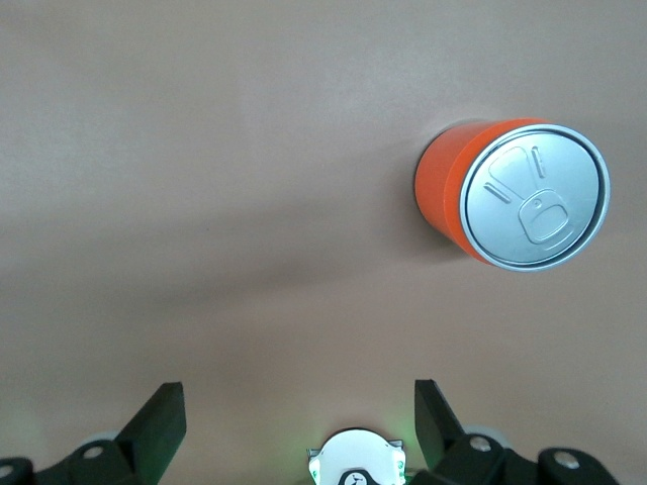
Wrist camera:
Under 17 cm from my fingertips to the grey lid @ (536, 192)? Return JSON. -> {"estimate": false}
